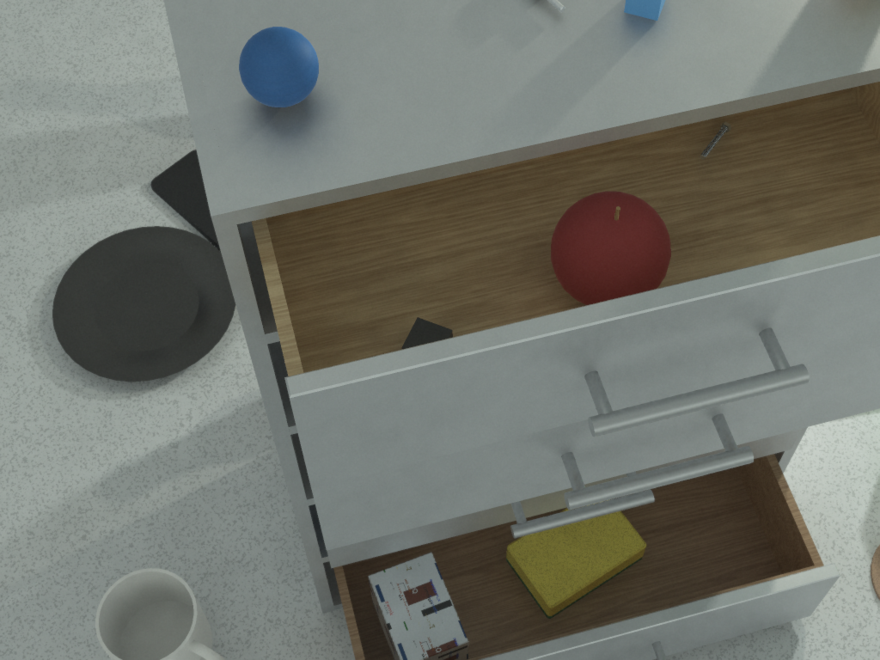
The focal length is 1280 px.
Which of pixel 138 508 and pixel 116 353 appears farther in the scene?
pixel 116 353

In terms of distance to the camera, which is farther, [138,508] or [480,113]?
[138,508]

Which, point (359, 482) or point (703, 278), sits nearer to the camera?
point (703, 278)

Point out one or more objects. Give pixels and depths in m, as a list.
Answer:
- bolt [716, 139]: 0.837 m
- ball [278, 67]: 0.667 m

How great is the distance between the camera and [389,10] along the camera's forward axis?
0.738m

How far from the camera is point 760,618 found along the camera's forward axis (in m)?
1.152

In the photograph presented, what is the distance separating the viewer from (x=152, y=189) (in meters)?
1.473

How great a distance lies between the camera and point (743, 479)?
4.132 ft

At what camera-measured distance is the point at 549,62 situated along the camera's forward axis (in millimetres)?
716

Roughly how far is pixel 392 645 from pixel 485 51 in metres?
0.612

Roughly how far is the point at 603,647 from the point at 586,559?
0.112m

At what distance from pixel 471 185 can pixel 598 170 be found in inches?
3.30

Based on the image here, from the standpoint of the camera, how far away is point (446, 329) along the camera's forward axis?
74.5 centimetres

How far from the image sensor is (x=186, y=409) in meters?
1.330

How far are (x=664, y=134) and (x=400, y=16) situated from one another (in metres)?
0.210

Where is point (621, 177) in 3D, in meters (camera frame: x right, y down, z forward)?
(0.118, -0.099, 0.828)

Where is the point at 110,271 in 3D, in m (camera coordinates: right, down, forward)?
(-0.365, -0.065, 1.412)

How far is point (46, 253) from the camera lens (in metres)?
1.433
